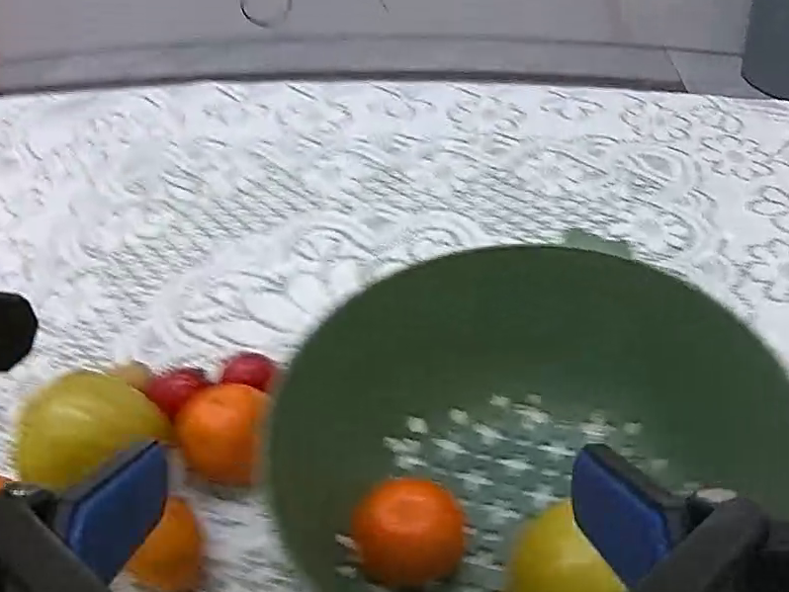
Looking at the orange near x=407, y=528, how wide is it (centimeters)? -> Close to 4.3 centimeters.
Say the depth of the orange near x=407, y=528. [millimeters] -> The orange near x=407, y=528 sits about 261 millimeters away.
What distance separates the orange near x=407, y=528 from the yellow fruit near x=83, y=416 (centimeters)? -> They're about 13.9 centimeters apart.
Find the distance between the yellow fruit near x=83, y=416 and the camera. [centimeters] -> Around 28.6 centimeters.
